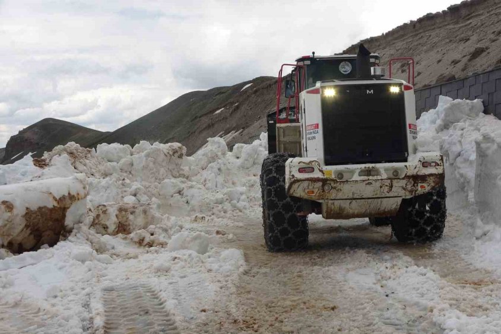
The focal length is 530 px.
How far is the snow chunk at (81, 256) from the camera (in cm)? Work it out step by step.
Opposite edges: (72, 257), (94, 257)
Physical size ≈ 24.6 cm
Size in the image = 94 − 72 = 22 px
Depth = focal length × physical size ÷ size in the image = 530 × 24.6 ÷ 22 = 592.6 cm
